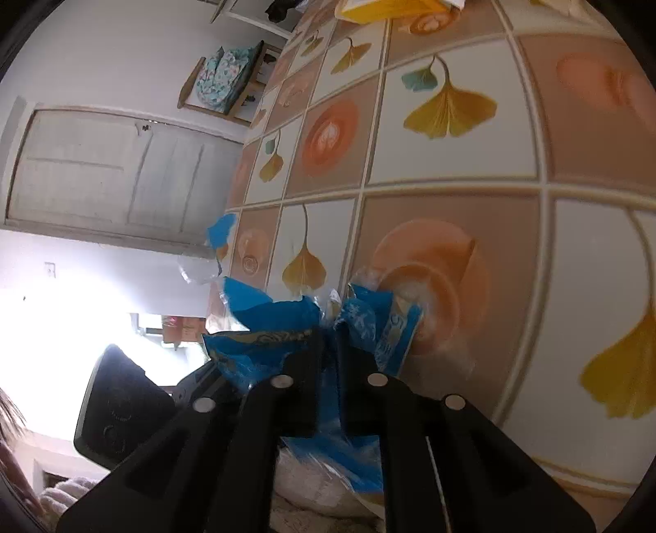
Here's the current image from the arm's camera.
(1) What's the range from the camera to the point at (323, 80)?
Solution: 20.0cm.
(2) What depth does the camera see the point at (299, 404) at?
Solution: It's 7.1cm away.
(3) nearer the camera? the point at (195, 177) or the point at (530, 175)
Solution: The point at (530, 175) sits closer.
